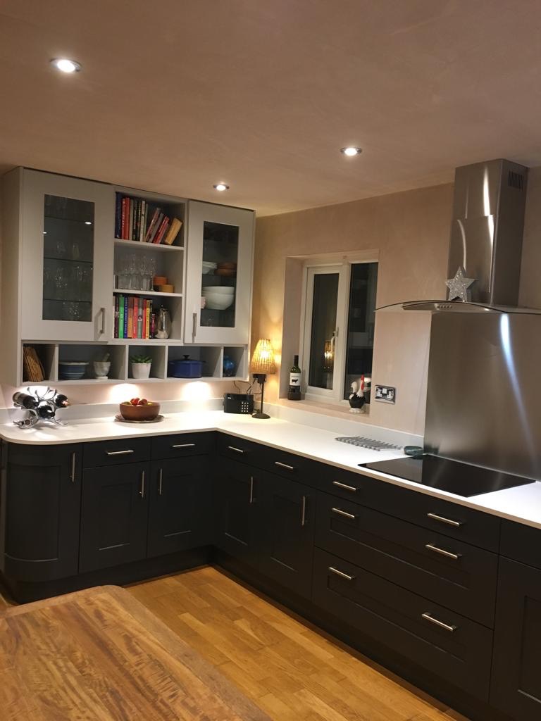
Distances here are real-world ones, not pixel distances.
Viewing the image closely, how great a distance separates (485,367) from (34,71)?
233 cm

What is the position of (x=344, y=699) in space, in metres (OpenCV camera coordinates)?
(0.31, 1.44, 2.64)

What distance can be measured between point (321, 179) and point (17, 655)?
2696 mm

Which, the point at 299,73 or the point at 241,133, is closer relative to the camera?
the point at 299,73

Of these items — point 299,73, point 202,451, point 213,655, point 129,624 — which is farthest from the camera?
point 202,451

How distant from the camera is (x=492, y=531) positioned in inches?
94.4

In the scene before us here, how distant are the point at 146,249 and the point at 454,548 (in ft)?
9.03

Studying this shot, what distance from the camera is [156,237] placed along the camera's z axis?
13.2 ft

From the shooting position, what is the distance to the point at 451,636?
255 cm

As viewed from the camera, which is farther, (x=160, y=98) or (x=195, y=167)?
(x=195, y=167)

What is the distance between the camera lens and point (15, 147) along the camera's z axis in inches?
118

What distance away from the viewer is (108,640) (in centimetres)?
139

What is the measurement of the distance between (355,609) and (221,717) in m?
1.98

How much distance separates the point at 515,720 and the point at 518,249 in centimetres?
199

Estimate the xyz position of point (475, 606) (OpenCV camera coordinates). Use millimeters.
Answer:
(813, 975, 2467)

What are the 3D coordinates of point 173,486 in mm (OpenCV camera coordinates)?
(-585, 763, 3760)

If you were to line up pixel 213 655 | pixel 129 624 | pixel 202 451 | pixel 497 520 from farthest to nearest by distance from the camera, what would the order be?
pixel 202 451, pixel 213 655, pixel 497 520, pixel 129 624

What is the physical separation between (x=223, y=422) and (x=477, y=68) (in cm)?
280

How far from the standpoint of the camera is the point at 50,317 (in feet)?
11.7

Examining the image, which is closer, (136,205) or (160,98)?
(160,98)

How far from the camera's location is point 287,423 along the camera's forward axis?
423 cm

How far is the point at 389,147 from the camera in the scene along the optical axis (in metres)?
2.68

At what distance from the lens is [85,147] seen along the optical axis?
9.63 feet
